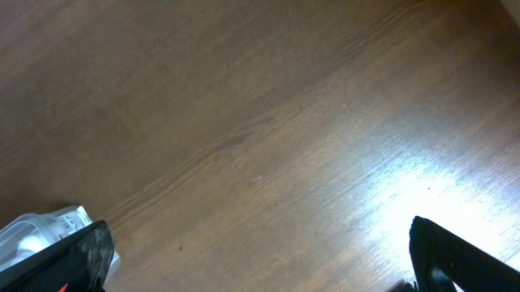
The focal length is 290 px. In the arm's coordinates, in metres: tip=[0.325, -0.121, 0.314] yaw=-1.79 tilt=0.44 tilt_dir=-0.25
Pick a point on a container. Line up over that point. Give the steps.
Container: at (46, 230)
Going straight down, the gripper lands at: (248, 159)
Offset right in the picture ≈ -0.231 m
Offset up in the picture ≈ -0.076 m
Picture right, in the arm's axes = (cos(yaw), sin(yaw)) = (cos(-1.79), sin(-1.79)) = (-0.217, -0.976)
Picture up, in the arm's axes = (-sin(yaw), cos(yaw)) = (0.976, -0.217)
Move = offset right × picture right + offset up × picture up = -0.231 × (-0.217, -0.976) + (-0.076) × (0.976, -0.217) = (-0.024, 0.242) m
Target = tip + move = (0.325, -0.121) + (-0.024, 0.242) = (0.301, 0.121) m
Distance to move = √((-0.024)² + 0.242²) = 0.243 m
Lined up before moving (within 0.02 m)? 0.243 ≥ 0.02, so no
